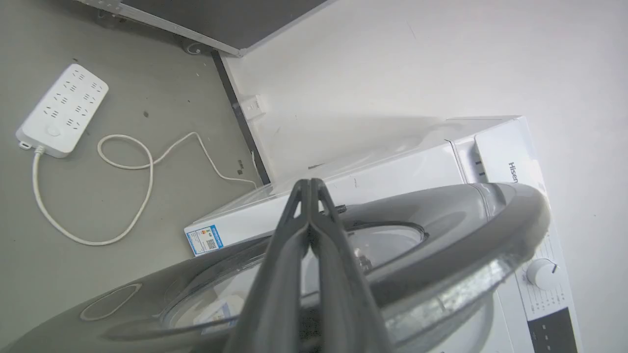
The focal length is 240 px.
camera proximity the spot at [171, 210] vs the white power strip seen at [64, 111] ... The white power strip seen at [64, 111]
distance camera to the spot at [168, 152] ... 745 millimeters
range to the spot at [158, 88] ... 794 millimeters
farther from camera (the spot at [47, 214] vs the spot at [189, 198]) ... The spot at [189, 198]
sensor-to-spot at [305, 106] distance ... 1101 millimeters
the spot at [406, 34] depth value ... 927 millimeters
